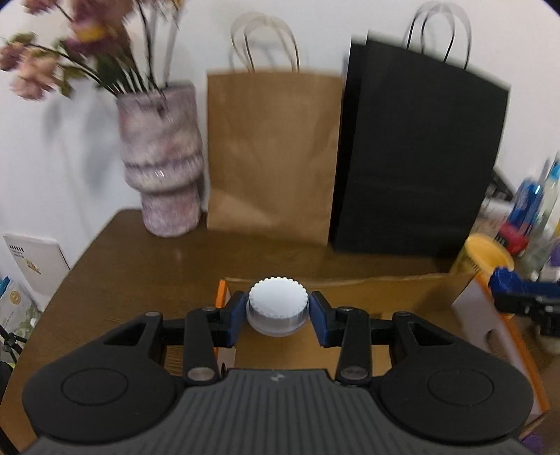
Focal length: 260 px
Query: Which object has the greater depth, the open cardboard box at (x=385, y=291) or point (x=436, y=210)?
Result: point (x=436, y=210)
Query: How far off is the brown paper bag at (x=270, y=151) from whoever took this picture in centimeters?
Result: 37.9
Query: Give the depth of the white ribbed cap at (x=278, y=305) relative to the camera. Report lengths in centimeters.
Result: 13.9
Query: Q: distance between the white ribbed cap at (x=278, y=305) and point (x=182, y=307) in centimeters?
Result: 21.5
